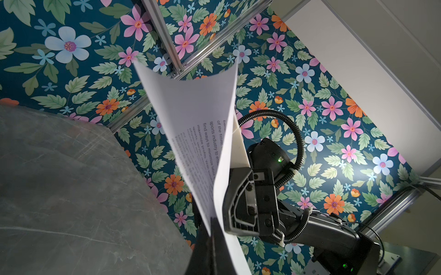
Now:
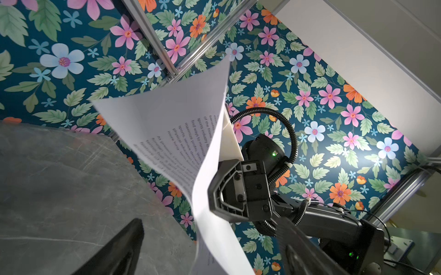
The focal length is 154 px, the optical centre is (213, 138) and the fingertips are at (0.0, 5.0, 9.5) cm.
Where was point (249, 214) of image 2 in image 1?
[259, 228]
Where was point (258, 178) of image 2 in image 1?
[267, 189]
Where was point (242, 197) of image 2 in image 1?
[253, 210]
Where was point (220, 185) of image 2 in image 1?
[234, 200]
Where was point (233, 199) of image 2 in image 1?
[244, 211]
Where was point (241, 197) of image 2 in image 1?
[252, 210]
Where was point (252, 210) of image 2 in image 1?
[261, 223]
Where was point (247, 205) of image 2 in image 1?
[258, 219]
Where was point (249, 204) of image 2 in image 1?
[259, 217]
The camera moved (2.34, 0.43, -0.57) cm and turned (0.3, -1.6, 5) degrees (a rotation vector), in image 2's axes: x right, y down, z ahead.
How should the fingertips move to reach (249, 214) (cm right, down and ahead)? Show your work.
Same point in image 1: (259, 228)
Lens distortion: small
With the camera's turn undone = (259, 228) rotated by (-0.3, 1.6, -5) degrees = (272, 225)
Shift in x = 272 − 249 = 23 px
Pixels from centre = 272 − 213 = 59 px
Depth = (focal length × move right − pixels from centre × move ahead) / shift = (154 × 2.34 − 59 × (-0.57)) / 23 = (360.36 − (-33.63)) / 23 = 393.99 / 23 = 17.1 cm
Right of the camera ≈ 4.0 cm
Down from the camera ≈ 8.0 cm
Offset = (right, down, depth) − fingertips = (4.0, 8.0, 17.1) − (0.0, 5.0, 9.5) = (4.0, 3.0, 7.6) cm
Is that point where the fingertips would close? no
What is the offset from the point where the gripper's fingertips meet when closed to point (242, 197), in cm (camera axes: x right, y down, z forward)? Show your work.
Same point in image 1: (253, 210)
Lens distortion: small
With the camera's turn undone = (253, 210) rotated by (-0.3, 1.6, -5) degrees = (264, 208)
Shift in x = 264 − 242 = 22 px
Pixels from centre = 264 − 213 = 51 px
Depth = (focal length × move right − pixels from centre × move ahead) / shift = (154 × 2.34 − 51 × (-0.57)) / 22 = (360.36 − (-29.07)) / 22 = 389.43 / 22 = 17.7 cm
Right of the camera ≈ 3.3 cm
Down from the camera ≈ 6.4 cm
Offset = (right, down, depth) − fingertips = (3.3, 6.4, 17.7) − (0.0, 5.0, 9.5) = (3.3, 1.4, 8.2) cm
Is that point where the fingertips would close? no
